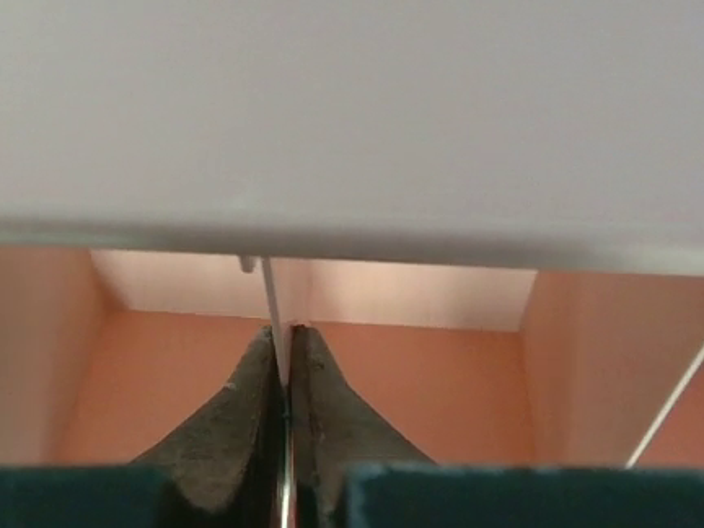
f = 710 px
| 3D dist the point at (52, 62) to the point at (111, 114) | 0.7 in. |
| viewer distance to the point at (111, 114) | 3.4 in. |
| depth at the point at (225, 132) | 3.3 in. |
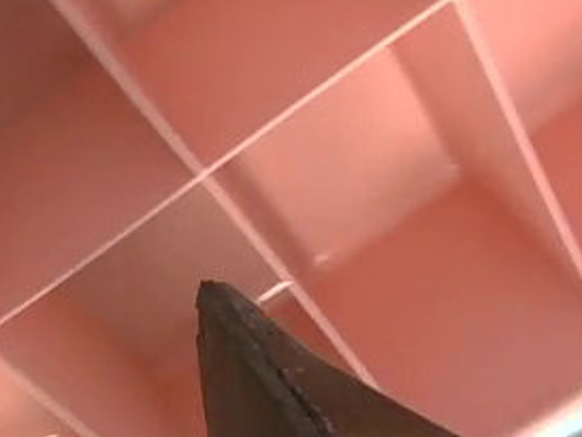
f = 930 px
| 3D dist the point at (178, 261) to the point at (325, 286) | 2.0 in. |
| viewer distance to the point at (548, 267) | 10.6 in. |
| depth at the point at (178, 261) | 11.3 in. |
